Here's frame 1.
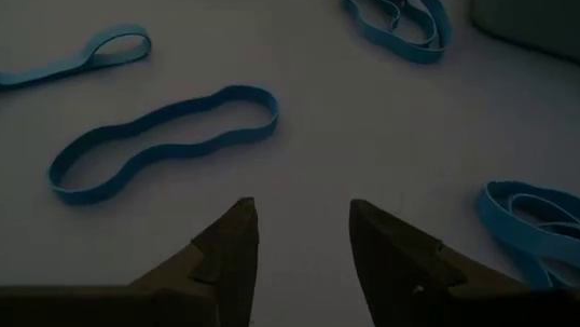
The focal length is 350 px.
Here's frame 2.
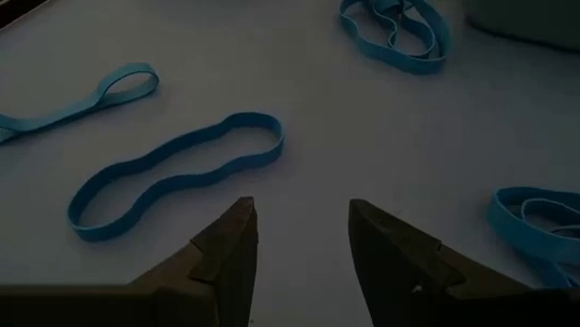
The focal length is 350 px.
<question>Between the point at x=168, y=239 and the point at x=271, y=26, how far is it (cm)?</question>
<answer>26.5 centimetres</answer>
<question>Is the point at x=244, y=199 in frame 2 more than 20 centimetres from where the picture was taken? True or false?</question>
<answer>False</answer>
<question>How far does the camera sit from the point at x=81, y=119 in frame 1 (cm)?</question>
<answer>23.6 centimetres</answer>
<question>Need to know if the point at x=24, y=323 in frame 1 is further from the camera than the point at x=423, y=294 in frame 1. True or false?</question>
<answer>False</answer>
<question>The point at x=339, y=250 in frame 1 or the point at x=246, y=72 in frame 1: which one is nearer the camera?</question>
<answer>The point at x=339, y=250 in frame 1</answer>
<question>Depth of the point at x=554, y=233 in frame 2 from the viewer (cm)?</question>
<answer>19.8 centimetres</answer>
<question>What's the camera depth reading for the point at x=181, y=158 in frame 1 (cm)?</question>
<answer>22.9 centimetres</answer>
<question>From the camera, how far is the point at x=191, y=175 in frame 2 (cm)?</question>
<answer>23.2 centimetres</answer>
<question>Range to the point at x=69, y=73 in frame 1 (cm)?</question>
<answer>25.9 centimetres</answer>
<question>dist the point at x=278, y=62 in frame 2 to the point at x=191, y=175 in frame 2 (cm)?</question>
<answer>16.0 centimetres</answer>
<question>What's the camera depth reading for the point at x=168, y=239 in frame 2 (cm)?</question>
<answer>21.2 centimetres</answer>
